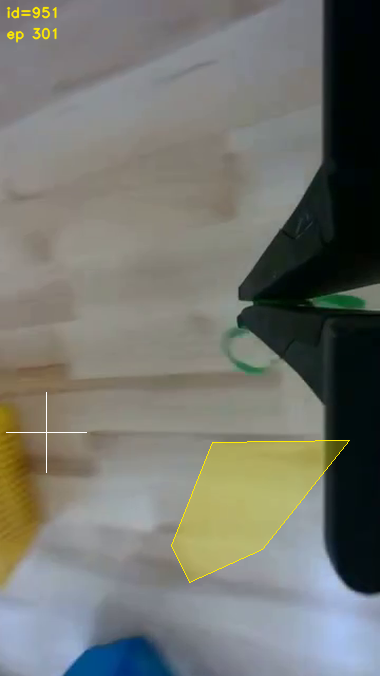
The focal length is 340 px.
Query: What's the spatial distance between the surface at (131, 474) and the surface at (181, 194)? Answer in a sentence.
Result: The surface at (131, 474) and the surface at (181, 194) sit about 8.0 in from each other.
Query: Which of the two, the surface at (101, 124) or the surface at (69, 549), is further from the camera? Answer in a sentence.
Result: Between the surface at (101, 124) and the surface at (69, 549), the greater distance from the camera belongs to the surface at (69, 549).
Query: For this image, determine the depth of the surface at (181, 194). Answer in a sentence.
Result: From the viewpoint of this photo, the surface at (181, 194) is 7.6 in away.
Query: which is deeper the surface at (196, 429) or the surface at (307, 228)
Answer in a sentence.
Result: Checking the surface at (196, 429) against the surface at (307, 228), the farther from the camera turns out to be the surface at (196, 429).
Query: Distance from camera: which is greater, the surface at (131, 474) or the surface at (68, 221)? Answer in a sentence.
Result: Between the surface at (131, 474) and the surface at (68, 221), the more distant from the lens is the surface at (131, 474).
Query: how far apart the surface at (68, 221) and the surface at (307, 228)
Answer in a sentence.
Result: In the real scene, the surface at (68, 221) and the surface at (307, 228) are separated by 7.9 in, point to point.
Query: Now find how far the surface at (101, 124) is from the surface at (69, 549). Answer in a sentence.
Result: From the surface at (69, 549) to the surface at (101, 124) it is 13.7 in.
